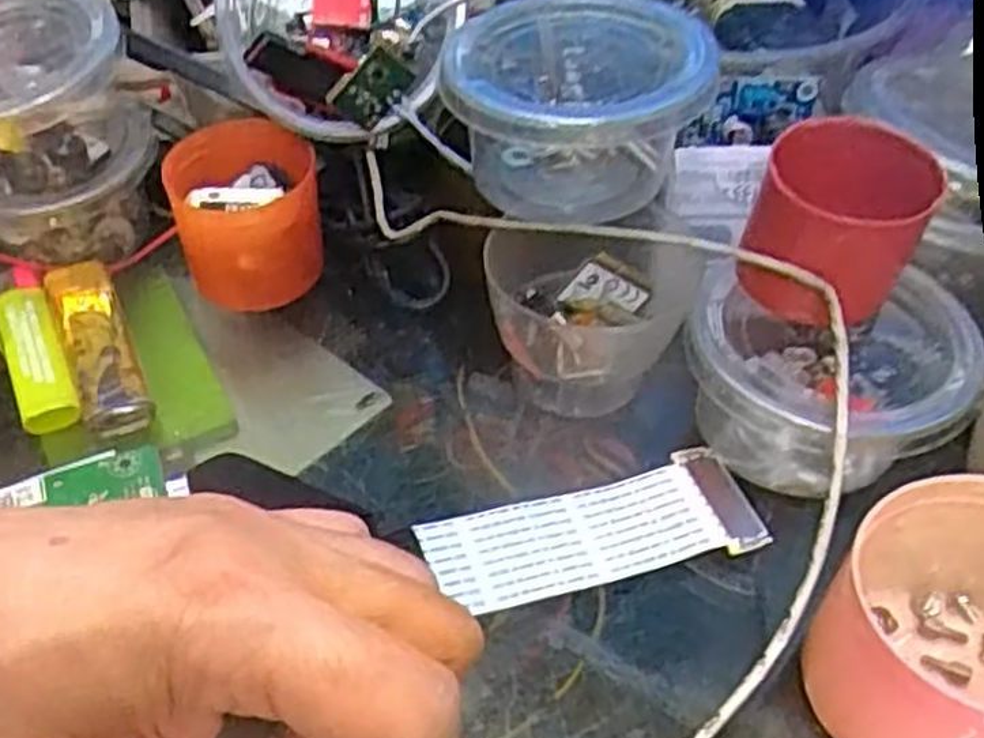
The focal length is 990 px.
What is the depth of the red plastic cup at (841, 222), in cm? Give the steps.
Endpoints: (875, 123), (804, 327)
Real span ≈ 6.1 cm
Apparent span = √((875 - 804)² + (327 - 123)²) = 216 px
Distance = focal length · real span / apparent span = 990 · 6.1 / 216 = 28.0 cm
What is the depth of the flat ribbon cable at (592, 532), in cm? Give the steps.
Endpoints: (431, 571), (745, 494)
Real span ≈ 9.6 cm
Apparent span = √((745 - 431)² + (571 - 494)²) = 323 px
Distance = focal length · real span / apparent span = 990 · 9.6 / 323 = 29.4 cm
